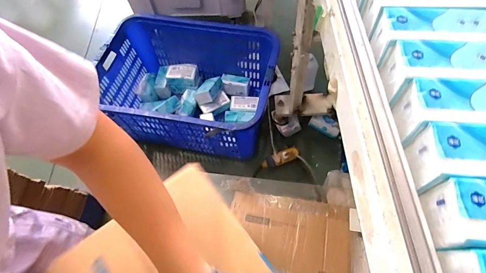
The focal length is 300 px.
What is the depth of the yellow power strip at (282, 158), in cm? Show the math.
Endpoints: (261, 165), (299, 152)
Actual size: about 16.9 cm
Size in pixels = sqrt((299 - 261)^2 + (165 - 152)^2) = 40 px
Depth = focal length * actual size / size in pixels = 300 * 16.9 / 40 = 126.8 cm
